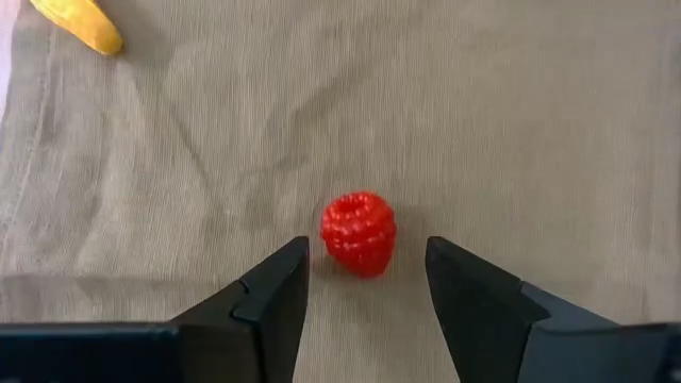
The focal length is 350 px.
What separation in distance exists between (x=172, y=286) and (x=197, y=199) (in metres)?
0.028

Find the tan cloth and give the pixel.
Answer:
(511, 127)

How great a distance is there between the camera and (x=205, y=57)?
0.114 metres

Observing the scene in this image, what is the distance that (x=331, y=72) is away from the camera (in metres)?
0.117

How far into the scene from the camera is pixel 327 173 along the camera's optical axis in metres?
0.115

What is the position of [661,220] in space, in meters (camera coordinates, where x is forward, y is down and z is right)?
(0.125, 0.010, 0.117)

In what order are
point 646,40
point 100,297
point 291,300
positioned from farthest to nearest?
point 646,40 → point 100,297 → point 291,300

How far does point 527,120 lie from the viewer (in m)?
0.123

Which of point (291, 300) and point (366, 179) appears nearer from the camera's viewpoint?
point (291, 300)

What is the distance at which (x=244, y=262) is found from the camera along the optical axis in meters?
0.111

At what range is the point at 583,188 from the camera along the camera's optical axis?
12.4 centimetres

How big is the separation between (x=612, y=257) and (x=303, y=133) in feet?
0.390

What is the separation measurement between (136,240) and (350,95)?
8.4 cm

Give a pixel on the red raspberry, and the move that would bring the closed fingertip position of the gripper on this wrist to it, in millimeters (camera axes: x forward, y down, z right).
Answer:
(358, 231), offset (-8, -8, -6)

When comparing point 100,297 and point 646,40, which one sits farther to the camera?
point 646,40

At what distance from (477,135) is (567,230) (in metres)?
0.047

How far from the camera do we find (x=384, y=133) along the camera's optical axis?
11.8cm

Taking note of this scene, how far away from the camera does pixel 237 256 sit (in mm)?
110

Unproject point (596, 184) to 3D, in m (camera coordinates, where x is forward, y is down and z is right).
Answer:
(0.124, -0.004, 0.092)
